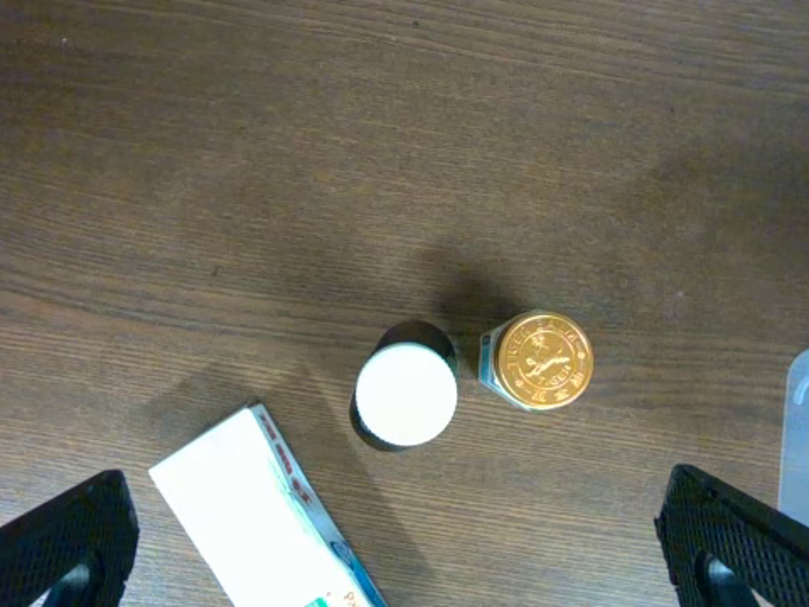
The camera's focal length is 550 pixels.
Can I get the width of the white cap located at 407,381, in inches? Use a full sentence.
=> To grasp the white cap located at 407,381, the gripper must open about 1.2 in.
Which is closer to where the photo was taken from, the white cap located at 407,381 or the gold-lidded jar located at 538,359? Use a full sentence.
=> Depth-wise, of the white cap located at 407,381 and the gold-lidded jar located at 538,359, the nearer is the white cap.
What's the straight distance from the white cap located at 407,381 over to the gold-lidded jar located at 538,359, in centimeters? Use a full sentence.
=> Measured in 3D, the distance from the white cap located at 407,381 to the gold-lidded jar located at 538,359 is 7.9 cm.
